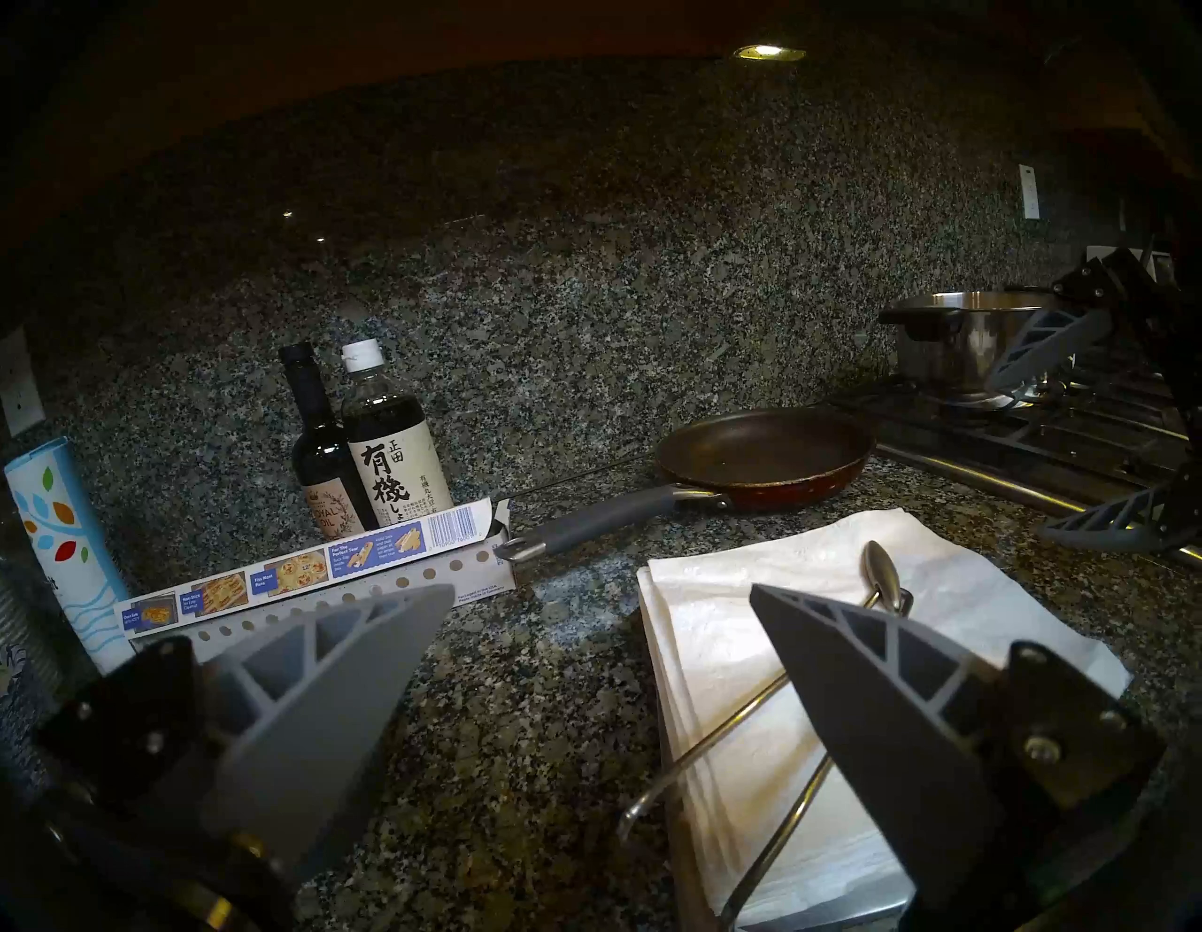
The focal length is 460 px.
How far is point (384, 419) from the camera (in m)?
0.363
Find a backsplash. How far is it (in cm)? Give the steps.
Pixel: (594, 257)
Edges: (478, 71), (587, 468)
Span in the image = √((587 - 478)² + (468 - 71)²) = 412 px
True span ≈ 44.0 cm
Depth = focal length · true span / span in the image = 460 · 44.0 / 412 = 49.1 cm
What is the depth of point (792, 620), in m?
0.090
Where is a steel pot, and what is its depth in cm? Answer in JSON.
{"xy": [953, 335], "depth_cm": 39.6}
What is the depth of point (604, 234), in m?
0.484
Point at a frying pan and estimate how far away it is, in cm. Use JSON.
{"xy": [774, 457], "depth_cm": 45.8}
